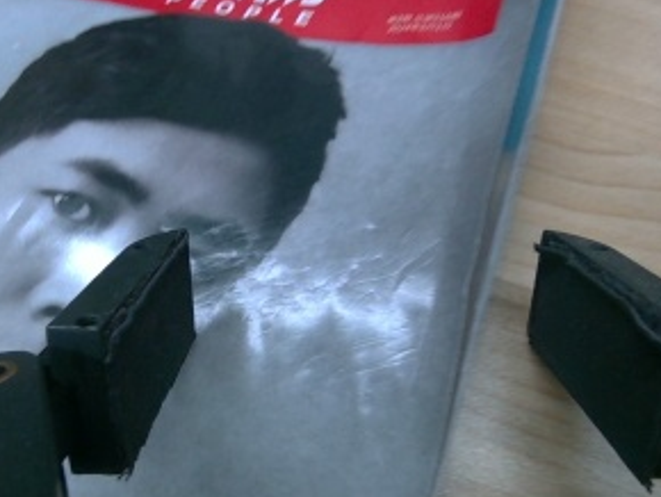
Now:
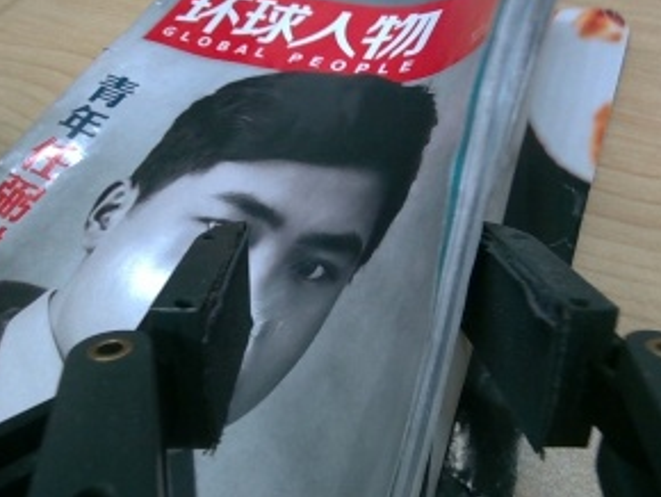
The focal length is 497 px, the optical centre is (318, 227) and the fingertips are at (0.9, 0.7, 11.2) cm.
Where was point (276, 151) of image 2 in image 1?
[144, 109]
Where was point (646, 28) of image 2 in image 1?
out of view
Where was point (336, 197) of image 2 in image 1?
[214, 170]
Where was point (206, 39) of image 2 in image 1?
out of view
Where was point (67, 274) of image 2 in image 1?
out of view
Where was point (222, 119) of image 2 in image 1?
[81, 70]
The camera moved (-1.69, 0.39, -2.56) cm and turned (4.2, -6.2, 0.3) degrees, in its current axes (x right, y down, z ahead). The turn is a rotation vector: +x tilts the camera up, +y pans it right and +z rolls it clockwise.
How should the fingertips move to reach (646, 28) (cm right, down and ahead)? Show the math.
Same point in image 1: out of view, so can't triangulate
Estimated depth ≈ 18.0 cm
Right of the camera ≈ 12.0 cm
Down from the camera ≈ -7.3 cm
From the fingertips = (right, down, depth) − fingertips = (12.0, -7.3, 18.0) − (0.9, 0.7, 11.2) = (11.1, -8.0, 6.8) cm
Would the fingertips close on that exact spot? no
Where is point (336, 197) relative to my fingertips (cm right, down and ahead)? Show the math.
Same point in image 1: (214, 170)
Lens distortion: small
With the camera's turn undone = (214, 170) rotated by (-4.2, 6.2, -0.3) degrees = (269, 208)
Parallax in x = 269 − 336 = -67 px
Pixels from centre = 269 − 318 = -49 px
Depth = (focal length × move right − pixels from centre × move ahead) / parallax = (497 × (-1.69) − (-49) × (-2.56)) / (-67) = (-839.93 − 125.44) / (-67) = -965.37 / (-67) = 14.4 cm
Right of the camera = (x − centre x) × depth / focal length = (336 − 318) × 14.4 / 497 = 0.5 cm
Down from the camera = (y − centre y) × depth / focal length = (197 − 227) × 14.4 / 497 = -0.9 cm
From the fingertips = (right, down, depth) − fingertips = (0.5, -0.9, 14.4) − (0.9, 0.7, 11.2) = (-0.4, -1.6, 3.2) cm
Would the fingertips close on that exact spot? no
